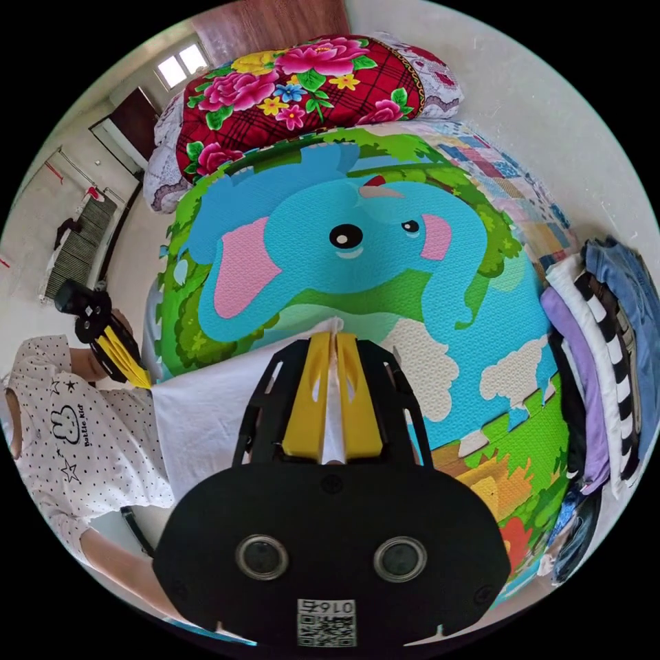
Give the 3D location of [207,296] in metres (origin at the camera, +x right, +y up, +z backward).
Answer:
(-0.205, 0.061, -0.275)

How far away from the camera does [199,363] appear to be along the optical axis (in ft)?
0.826

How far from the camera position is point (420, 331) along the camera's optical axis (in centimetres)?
22.2

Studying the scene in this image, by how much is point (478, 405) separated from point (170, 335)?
1.607 ft

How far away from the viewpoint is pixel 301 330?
0.241 m

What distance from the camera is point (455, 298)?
0.734ft

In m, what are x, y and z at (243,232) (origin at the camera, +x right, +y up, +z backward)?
(-0.157, 0.179, -0.293)

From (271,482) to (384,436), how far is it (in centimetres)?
4.0

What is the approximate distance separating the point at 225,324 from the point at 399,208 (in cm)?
32.7

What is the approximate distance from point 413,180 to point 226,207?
375 millimetres

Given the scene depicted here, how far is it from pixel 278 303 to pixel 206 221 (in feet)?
0.925

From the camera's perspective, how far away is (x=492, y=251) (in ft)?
0.753

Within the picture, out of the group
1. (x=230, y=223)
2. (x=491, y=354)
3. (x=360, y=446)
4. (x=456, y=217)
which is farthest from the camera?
(x=230, y=223)

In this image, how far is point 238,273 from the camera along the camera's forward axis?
275 mm

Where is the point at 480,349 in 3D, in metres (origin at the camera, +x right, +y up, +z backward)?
(0.191, -0.020, -0.204)

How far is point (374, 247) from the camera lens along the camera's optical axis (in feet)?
0.834

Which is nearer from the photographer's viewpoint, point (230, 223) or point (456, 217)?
point (456, 217)

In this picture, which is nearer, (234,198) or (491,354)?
(491,354)

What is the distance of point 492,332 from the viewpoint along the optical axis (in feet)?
0.677

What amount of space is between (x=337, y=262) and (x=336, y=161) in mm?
264

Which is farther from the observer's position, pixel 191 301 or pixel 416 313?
pixel 191 301

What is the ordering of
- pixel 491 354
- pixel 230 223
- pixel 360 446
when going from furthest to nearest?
pixel 230 223
pixel 491 354
pixel 360 446

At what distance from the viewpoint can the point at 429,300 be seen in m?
0.228
